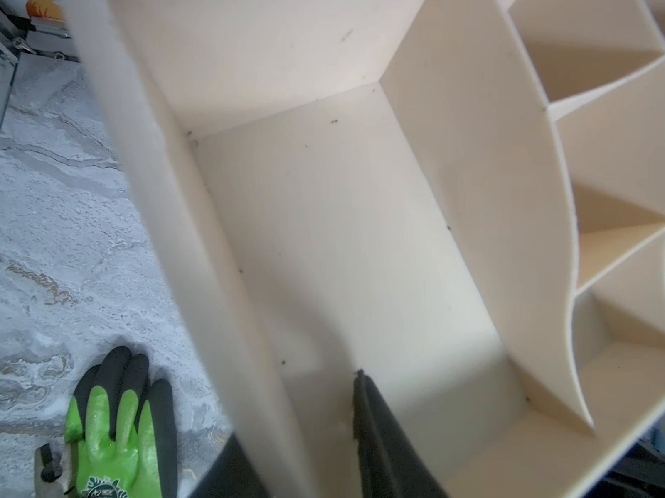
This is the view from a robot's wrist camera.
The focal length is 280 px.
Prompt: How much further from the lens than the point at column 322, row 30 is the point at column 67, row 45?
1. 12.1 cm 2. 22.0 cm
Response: 2. 22.0 cm

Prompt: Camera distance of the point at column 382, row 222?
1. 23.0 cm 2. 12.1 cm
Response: 2. 12.1 cm

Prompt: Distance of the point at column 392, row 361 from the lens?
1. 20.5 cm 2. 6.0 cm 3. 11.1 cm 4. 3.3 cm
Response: 3. 11.1 cm

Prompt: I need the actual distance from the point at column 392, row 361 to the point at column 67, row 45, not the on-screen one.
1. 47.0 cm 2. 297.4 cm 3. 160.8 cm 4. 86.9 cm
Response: 1. 47.0 cm

